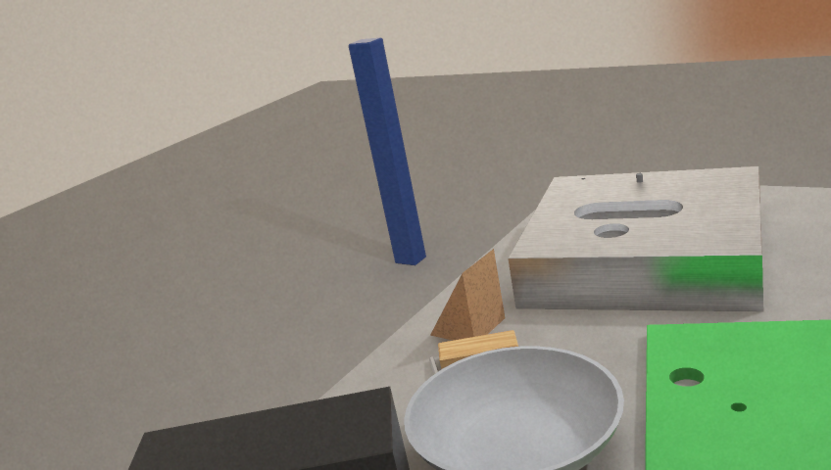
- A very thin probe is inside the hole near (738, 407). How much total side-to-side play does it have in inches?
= 0.3
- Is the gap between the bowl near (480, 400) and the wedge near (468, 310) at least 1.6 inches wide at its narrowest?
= yes
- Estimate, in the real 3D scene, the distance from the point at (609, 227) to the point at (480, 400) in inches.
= 7.9
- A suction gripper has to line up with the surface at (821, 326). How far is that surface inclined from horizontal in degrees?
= 0
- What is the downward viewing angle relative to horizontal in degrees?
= 22
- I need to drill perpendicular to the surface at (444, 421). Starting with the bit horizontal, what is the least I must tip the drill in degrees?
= 50
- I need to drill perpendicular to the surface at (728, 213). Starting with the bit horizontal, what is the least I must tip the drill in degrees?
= 90
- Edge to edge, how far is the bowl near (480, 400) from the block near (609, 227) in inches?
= 4.0
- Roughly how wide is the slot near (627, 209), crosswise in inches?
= 1.4
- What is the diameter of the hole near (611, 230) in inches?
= 1.0
